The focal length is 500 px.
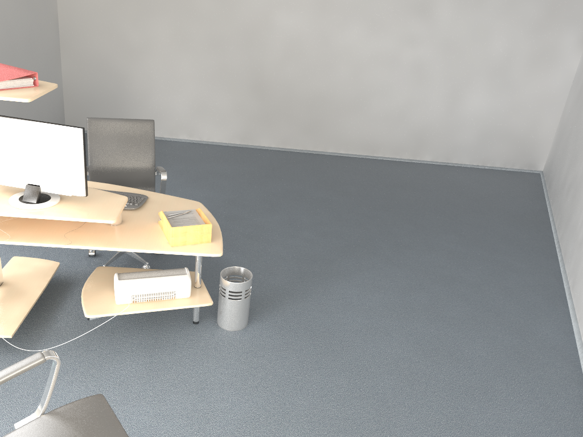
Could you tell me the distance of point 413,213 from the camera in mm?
5581

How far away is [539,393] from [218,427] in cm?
196

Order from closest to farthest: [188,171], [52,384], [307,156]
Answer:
[52,384] → [188,171] → [307,156]

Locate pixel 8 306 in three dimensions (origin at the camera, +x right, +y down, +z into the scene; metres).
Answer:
(-1.71, 0.53, 3.05)

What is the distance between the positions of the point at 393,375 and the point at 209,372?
111 centimetres

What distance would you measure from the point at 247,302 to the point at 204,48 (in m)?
4.40

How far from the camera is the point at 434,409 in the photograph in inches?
113

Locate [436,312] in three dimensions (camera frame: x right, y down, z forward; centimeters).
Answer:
(110, 71, 380)

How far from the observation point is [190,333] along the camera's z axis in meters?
3.23

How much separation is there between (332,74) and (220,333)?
4.61 metres

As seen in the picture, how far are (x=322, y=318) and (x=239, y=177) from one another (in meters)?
2.85

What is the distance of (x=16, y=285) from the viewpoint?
3.25 metres

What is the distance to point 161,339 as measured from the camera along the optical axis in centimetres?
314

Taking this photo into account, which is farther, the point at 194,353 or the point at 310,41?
the point at 310,41

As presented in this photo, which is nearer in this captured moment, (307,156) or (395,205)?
(395,205)

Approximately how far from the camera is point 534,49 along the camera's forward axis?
22.8 ft

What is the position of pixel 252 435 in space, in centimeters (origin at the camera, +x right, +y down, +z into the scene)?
(-20, 110, 255)

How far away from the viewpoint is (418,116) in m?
7.22

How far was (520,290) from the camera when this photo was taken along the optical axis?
4.26m

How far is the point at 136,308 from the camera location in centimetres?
294

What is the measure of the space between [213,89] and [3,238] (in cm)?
462

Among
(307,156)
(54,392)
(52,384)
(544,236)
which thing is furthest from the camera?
(307,156)

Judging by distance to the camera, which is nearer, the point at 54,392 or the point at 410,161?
the point at 54,392
